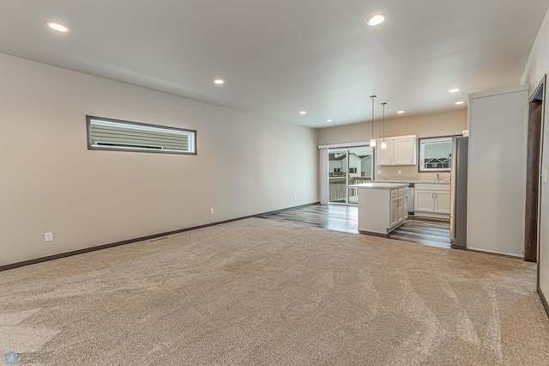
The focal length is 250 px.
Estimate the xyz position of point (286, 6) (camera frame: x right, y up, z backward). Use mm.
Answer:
(117, 1656, -2350)

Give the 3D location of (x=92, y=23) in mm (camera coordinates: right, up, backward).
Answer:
(-1905, 1663, -2613)

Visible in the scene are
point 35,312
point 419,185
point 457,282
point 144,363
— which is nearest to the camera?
point 144,363

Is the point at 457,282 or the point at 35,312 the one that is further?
the point at 457,282

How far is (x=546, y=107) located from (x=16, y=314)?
5.26 m

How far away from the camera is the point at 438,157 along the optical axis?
6.88 m

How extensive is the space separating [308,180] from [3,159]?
295 inches

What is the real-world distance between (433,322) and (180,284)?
2.47m

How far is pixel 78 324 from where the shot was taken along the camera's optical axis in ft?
6.83

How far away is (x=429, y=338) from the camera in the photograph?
6.01 ft

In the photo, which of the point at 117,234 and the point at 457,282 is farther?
the point at 117,234

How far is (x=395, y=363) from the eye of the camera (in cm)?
160

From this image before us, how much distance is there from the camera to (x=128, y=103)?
445cm

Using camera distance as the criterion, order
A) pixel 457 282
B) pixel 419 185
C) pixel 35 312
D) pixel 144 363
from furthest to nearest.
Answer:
pixel 419 185 → pixel 457 282 → pixel 35 312 → pixel 144 363

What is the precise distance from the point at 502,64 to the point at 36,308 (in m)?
6.52

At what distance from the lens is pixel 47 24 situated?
8.64 ft

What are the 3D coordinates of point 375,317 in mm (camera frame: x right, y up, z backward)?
(854, -1138, -2119)

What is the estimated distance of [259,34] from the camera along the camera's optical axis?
9.34 ft

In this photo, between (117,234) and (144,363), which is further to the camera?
(117,234)

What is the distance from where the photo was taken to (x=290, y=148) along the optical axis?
8148 millimetres

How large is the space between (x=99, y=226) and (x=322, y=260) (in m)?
3.63

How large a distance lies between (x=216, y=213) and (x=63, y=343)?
4.15 m

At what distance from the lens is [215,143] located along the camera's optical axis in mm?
5922
